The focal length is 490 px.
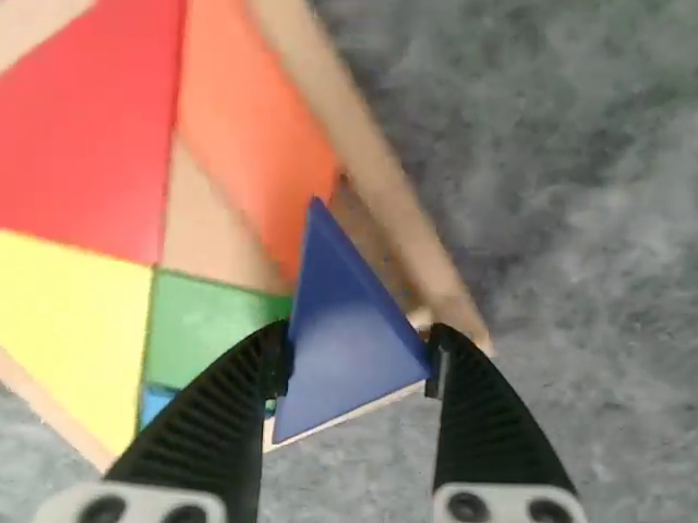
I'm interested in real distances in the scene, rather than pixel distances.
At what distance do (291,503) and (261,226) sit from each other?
0.103m

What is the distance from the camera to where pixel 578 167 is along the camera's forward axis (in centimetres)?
11.4

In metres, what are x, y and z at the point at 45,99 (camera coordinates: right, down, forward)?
(-0.068, -0.035, 0.106)

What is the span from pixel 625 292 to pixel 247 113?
0.337 feet

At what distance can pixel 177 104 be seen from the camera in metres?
0.105

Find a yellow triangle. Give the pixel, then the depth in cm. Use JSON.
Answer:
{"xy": [77, 327], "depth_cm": 13.0}

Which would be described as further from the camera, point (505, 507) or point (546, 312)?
point (546, 312)

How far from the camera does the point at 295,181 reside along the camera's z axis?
0.111m

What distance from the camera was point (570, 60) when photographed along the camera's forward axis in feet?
0.343

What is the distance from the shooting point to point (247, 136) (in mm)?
108

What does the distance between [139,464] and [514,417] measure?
65 mm

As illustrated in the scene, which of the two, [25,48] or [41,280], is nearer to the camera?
[25,48]

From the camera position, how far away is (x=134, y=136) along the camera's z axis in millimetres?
109

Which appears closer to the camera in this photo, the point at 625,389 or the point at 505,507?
the point at 505,507

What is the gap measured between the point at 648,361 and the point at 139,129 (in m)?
0.142

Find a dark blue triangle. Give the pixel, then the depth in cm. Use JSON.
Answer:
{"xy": [338, 316], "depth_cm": 10.9}

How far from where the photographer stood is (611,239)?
0.397 feet

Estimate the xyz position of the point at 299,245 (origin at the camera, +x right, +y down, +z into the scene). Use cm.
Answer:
(-1.4, -0.4, 11.7)

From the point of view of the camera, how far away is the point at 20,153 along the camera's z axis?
0.111 metres

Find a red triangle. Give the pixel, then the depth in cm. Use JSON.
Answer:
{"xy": [98, 131], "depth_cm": 10.8}
